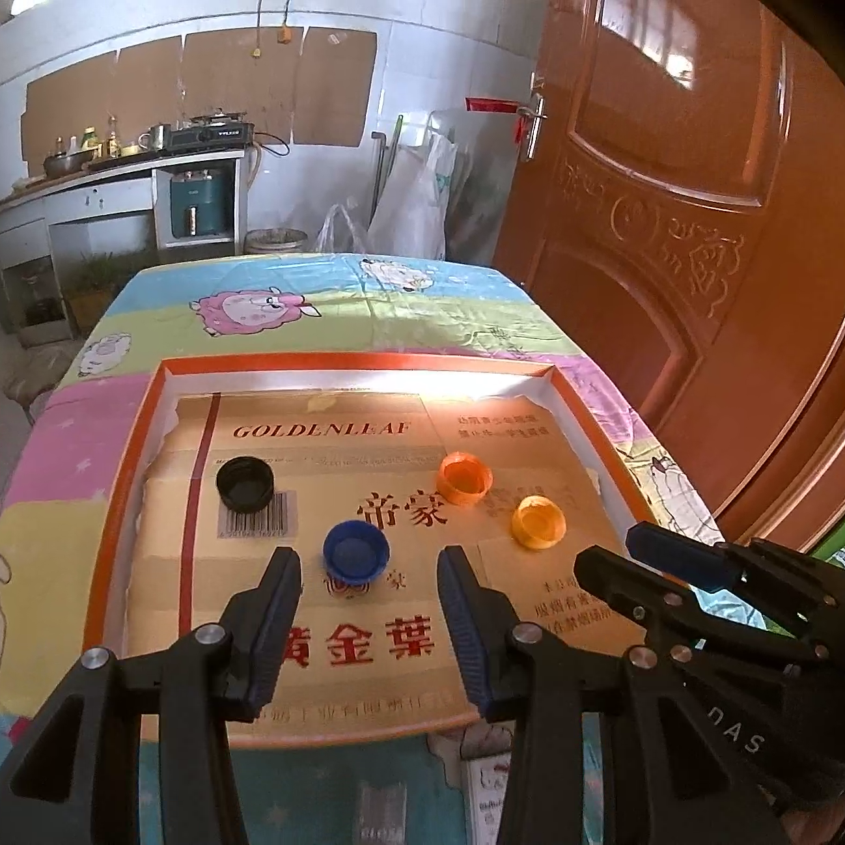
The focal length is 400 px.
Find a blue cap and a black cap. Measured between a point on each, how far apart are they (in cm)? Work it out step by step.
Blue cap: at (355, 549), depth ≈ 18.1 cm
Black cap: at (243, 479), depth ≈ 19.7 cm
Gap across the image ≈ 6.6 cm
Depth gap = 19.7 − 18.1 = 1.6 cm
Straight-line distance = √(gap across the image² + depth gap²) = √(6.6² + 1.6²) = 6.8 cm
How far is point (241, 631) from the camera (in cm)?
8.0
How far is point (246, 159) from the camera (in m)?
1.14
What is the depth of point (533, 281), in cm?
82.3
